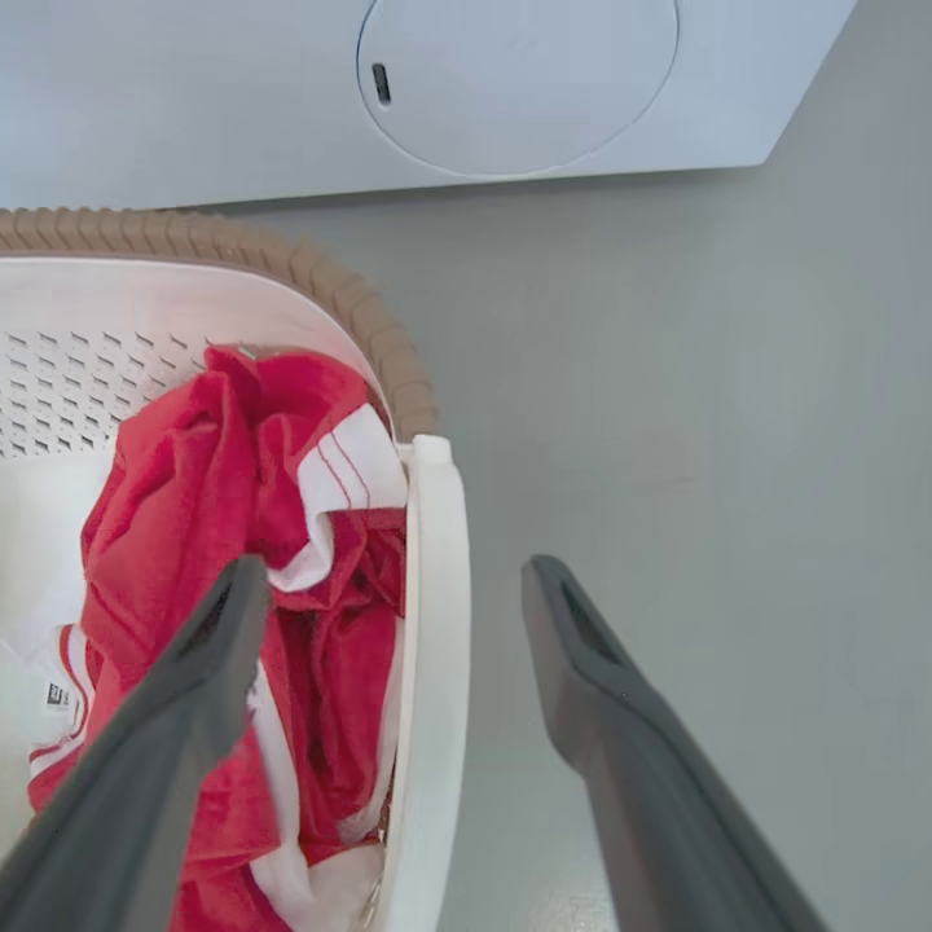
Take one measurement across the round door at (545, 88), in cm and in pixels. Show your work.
Physical size ≈ 9.9 cm
Endpoints: (364, 88), (660, 88)
Size in the image = 660 - 364 = 296 px
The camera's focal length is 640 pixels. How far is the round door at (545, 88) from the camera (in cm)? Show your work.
Distance from the camera = focal length * physical size / size in the image = 640 * 9.9 / 296 = 21.4 cm
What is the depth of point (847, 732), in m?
0.234
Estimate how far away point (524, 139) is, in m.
0.240
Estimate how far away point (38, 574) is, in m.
0.305
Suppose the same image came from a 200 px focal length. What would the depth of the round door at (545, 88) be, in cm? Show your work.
Distance from the camera = focal length * physical size / size in the image = 200 * 9.9 / 296 = 6.7 cm
